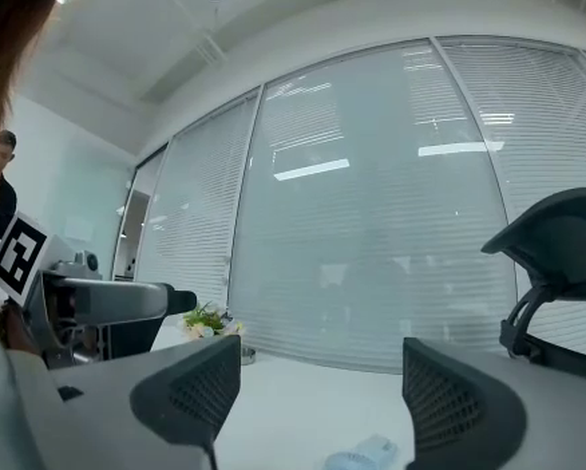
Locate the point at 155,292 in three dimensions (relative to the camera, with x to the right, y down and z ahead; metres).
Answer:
(-0.095, 0.038, 0.124)

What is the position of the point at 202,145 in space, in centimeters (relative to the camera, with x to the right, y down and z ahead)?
(-67.4, -65.7, 138.5)

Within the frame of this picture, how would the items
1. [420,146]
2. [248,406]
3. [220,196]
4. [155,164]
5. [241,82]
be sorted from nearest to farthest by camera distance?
[248,406] → [420,146] → [220,196] → [241,82] → [155,164]

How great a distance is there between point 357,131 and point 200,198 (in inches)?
37.79

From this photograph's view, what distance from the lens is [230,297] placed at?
0.872 m

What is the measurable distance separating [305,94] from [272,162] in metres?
0.457

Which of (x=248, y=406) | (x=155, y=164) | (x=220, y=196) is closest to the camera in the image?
(x=248, y=406)

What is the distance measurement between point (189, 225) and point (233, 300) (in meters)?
0.590

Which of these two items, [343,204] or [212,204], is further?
[212,204]

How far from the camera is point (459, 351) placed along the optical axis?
0.054 metres

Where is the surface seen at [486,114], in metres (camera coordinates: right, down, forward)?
(0.729, -0.483, 0.506)

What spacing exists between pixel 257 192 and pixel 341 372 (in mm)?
819

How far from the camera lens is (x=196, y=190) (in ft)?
4.073

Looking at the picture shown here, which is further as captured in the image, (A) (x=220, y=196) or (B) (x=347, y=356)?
(A) (x=220, y=196)

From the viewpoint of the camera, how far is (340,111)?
84.6 centimetres

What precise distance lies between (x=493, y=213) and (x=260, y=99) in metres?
1.361

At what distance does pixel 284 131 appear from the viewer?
98.3cm

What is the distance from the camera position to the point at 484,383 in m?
0.033

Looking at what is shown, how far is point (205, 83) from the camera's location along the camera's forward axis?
179.5 centimetres

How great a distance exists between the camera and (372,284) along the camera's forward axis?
0.610m

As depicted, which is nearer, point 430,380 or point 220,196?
point 430,380

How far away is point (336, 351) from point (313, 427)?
0.346 metres

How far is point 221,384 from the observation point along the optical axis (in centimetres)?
7.2
